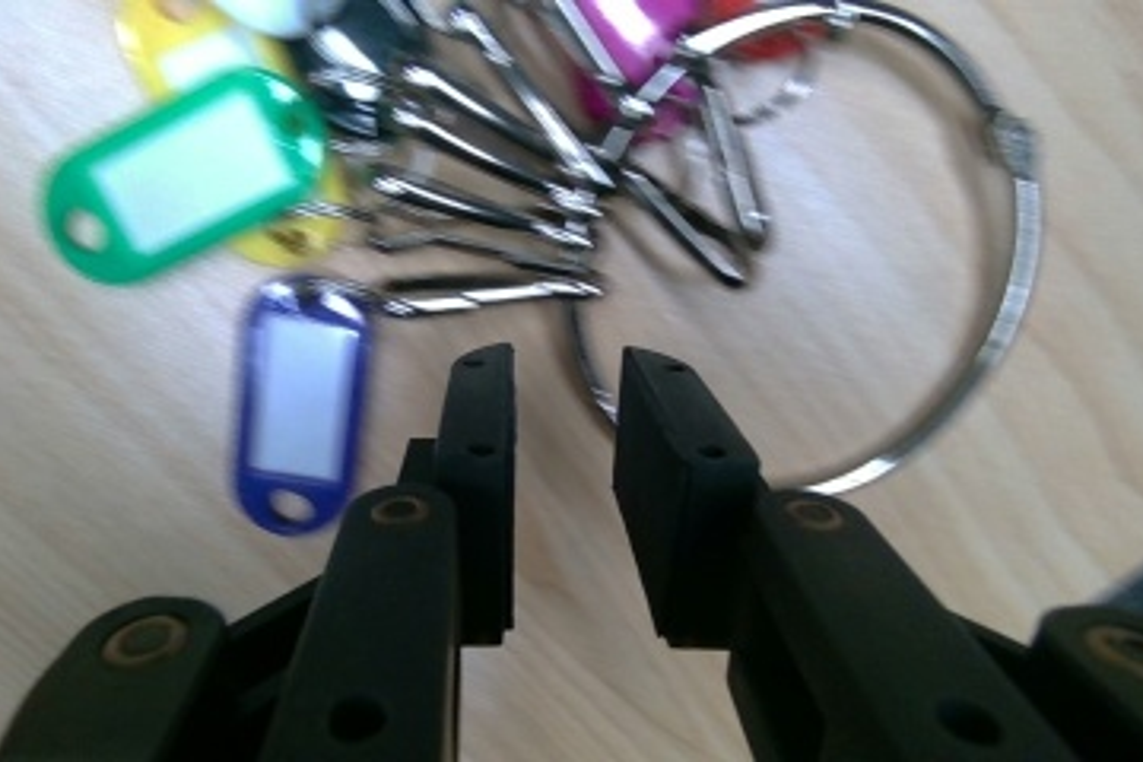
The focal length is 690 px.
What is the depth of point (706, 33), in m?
0.109
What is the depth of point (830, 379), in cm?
13.1
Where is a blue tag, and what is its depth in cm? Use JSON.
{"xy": [306, 325], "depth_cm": 11.5}
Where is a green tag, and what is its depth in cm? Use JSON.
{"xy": [214, 160], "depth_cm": 10.3}
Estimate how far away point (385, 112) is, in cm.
10.5
